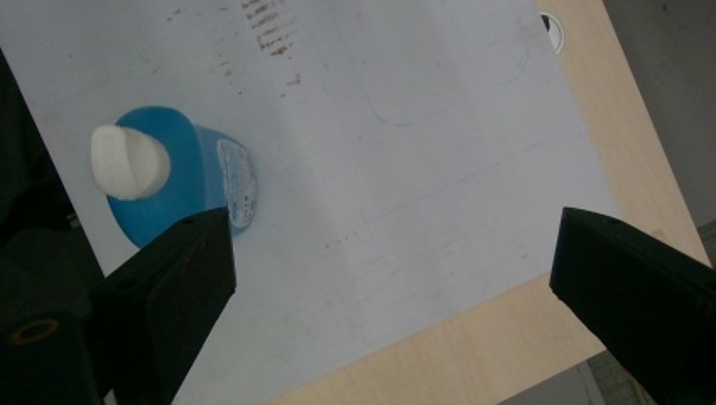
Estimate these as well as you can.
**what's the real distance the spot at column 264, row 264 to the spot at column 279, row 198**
roughly 66 mm

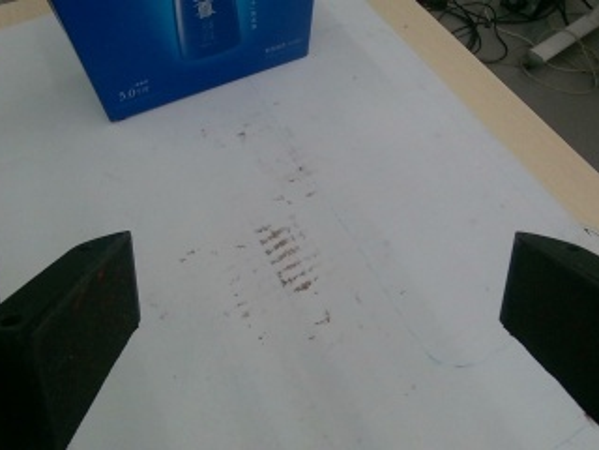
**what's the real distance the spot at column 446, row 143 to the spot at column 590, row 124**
roughly 1318 mm

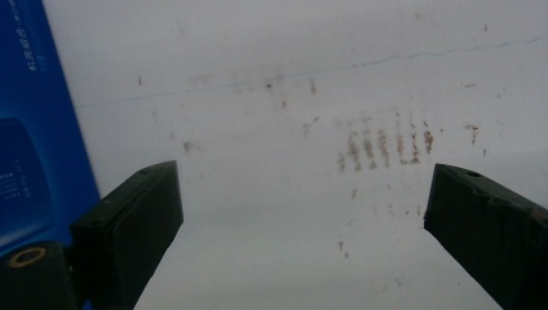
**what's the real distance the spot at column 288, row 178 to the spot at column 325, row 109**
roughly 59 mm

